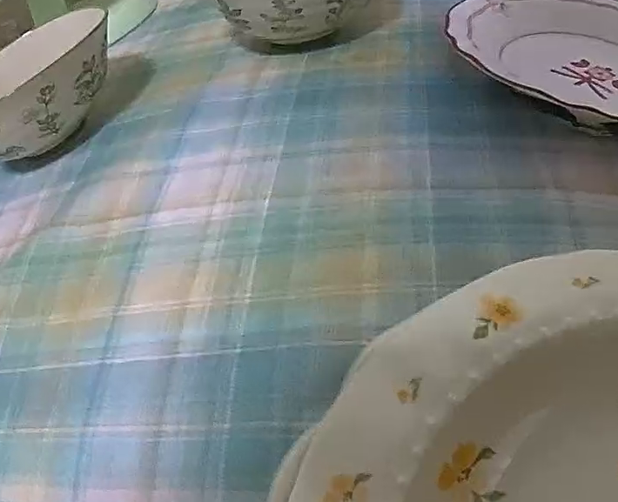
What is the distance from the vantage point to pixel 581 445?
0.131 meters

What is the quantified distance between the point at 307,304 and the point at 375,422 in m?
0.083

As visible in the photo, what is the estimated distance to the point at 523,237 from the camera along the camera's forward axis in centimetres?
21.1

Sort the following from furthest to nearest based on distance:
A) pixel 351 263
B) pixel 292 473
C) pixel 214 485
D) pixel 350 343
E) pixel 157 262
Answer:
pixel 157 262 > pixel 351 263 > pixel 350 343 > pixel 214 485 > pixel 292 473

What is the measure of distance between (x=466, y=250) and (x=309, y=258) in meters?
0.064

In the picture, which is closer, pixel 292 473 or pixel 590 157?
pixel 292 473

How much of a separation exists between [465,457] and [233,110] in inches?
9.72

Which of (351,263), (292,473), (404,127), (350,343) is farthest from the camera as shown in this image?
(404,127)

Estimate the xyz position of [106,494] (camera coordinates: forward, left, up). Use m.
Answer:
(0.170, 0.078, -0.080)

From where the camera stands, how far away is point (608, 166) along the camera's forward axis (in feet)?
0.771

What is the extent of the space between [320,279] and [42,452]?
0.133 metres

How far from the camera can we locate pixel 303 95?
31.0cm

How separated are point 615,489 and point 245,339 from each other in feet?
0.458

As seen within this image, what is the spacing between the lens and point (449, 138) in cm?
26.1

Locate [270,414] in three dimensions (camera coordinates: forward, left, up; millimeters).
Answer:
(177, 14, -55)

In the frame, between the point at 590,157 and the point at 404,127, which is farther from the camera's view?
the point at 404,127

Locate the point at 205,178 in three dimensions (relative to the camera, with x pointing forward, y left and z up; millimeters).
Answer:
(272, 53, 39)

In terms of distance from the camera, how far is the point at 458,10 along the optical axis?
0.299 meters

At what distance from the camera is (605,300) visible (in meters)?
0.136

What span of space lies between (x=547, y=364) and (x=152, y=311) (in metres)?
0.157

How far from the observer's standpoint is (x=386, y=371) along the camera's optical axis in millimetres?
136

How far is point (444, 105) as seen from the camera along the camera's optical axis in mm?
282

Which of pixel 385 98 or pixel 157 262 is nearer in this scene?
pixel 157 262
